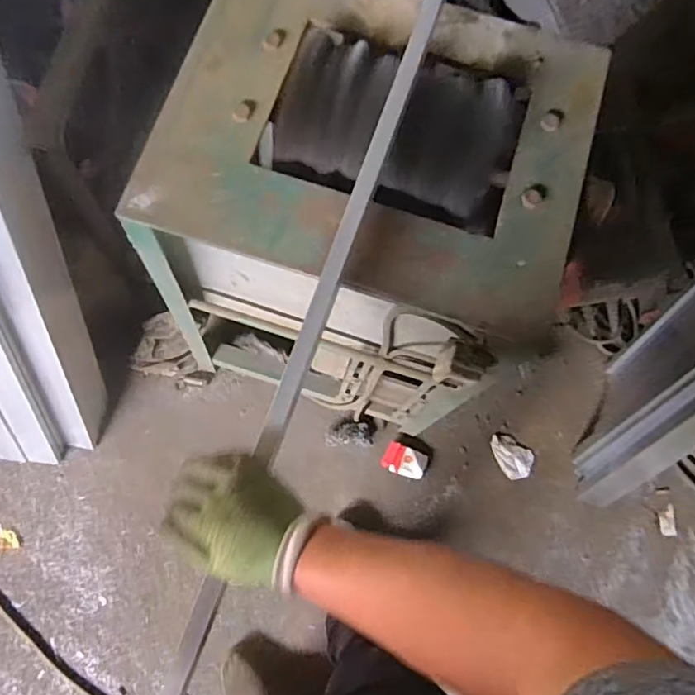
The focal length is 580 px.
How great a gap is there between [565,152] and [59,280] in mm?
867

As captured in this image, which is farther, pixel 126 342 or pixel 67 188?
pixel 126 342

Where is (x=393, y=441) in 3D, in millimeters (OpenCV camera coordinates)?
(110, 232, 1417)

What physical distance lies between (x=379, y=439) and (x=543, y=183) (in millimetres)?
778

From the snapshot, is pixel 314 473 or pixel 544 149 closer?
pixel 544 149

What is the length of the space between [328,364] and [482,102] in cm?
62.5

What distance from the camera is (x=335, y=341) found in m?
1.04

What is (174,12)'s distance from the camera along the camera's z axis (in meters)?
1.40

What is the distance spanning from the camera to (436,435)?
56.42 inches

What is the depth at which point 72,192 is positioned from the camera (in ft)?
3.62

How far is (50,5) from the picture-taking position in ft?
4.22

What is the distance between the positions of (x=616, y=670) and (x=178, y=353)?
122.0 cm

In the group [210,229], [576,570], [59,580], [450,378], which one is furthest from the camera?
[576,570]

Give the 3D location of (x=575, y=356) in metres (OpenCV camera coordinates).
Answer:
(0.577, 0.025, 1.523)

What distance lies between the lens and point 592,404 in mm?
1499

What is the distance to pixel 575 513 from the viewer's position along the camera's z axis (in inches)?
56.25

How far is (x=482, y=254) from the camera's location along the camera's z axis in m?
0.78

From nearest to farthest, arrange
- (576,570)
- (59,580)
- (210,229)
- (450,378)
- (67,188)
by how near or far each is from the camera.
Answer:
(210,229) < (450,378) < (67,188) < (59,580) < (576,570)

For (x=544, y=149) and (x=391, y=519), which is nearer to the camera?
(x=544, y=149)

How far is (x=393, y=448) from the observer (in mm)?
1417

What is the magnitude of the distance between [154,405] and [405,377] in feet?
2.15

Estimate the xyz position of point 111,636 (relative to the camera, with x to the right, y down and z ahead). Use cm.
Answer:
(-52.0, 63.8, 121.9)

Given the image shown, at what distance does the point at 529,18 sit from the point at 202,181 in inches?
45.25
